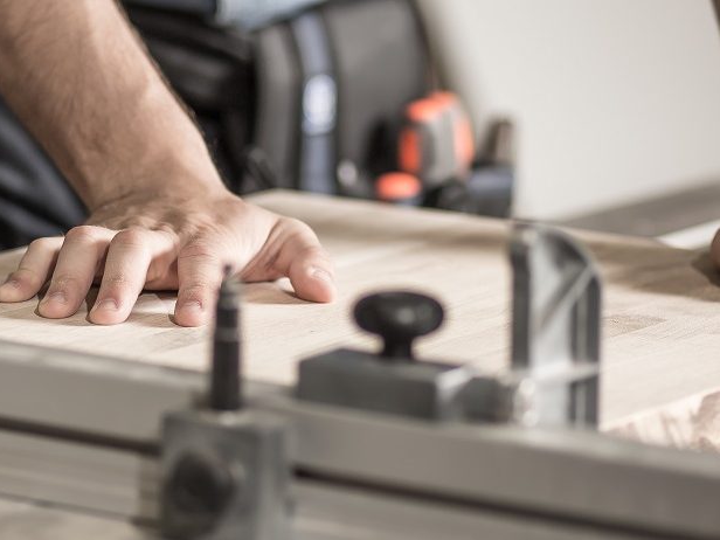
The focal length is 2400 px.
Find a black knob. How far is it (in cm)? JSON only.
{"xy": [399, 319], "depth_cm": 102.7}
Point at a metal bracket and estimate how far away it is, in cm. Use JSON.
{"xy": [554, 329], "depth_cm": 104.0}
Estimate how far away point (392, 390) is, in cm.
103.3
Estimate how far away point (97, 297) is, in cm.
126.8
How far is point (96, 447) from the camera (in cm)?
110.6
